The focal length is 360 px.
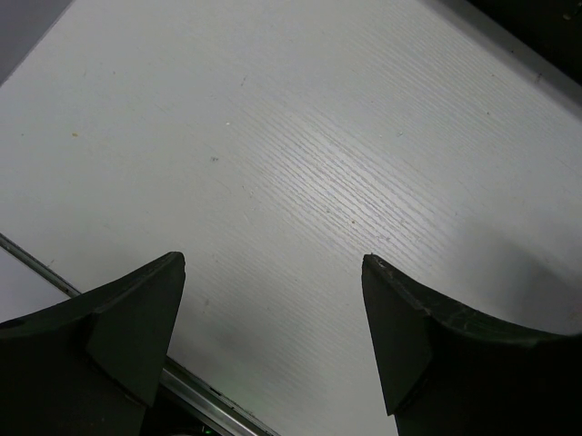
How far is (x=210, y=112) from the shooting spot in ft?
0.876

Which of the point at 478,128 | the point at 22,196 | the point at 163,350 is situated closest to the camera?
the point at 163,350

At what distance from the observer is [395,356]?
0.341 ft

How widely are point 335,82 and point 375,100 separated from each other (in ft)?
0.111

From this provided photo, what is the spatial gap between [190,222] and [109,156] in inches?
3.04

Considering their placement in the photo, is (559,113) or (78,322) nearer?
(78,322)

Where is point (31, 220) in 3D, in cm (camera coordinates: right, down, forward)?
(-18.3, -0.1, 25.6)

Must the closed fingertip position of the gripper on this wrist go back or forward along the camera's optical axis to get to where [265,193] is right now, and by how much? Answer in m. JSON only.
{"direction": "forward", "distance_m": 0.117}

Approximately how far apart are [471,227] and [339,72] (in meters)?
0.157

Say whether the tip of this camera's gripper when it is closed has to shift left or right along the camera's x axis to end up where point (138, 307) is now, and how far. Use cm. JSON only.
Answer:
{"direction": "left", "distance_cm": 3.8}

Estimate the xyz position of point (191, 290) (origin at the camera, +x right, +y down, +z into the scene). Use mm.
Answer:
(-67, 50, 259)

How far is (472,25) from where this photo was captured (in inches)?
11.16

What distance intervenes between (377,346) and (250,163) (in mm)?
177

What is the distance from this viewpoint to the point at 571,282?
0.909 feet

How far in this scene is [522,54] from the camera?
0.285 metres

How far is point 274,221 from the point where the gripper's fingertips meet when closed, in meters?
0.117

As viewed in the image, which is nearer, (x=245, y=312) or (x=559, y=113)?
(x=245, y=312)

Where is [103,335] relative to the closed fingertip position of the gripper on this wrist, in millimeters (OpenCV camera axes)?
(-38, 11, -65)

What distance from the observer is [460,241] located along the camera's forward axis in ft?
0.895

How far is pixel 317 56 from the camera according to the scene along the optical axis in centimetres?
27.4

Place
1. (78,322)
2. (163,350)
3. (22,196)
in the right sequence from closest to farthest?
(78,322)
(163,350)
(22,196)

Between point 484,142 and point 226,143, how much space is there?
0.658ft

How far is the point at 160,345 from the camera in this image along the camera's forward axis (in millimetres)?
122

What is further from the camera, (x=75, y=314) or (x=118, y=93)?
(x=118, y=93)

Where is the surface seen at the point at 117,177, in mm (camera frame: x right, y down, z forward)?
(-122, -32, 261)

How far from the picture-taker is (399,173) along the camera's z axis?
273mm

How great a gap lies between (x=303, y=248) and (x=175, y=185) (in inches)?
4.12
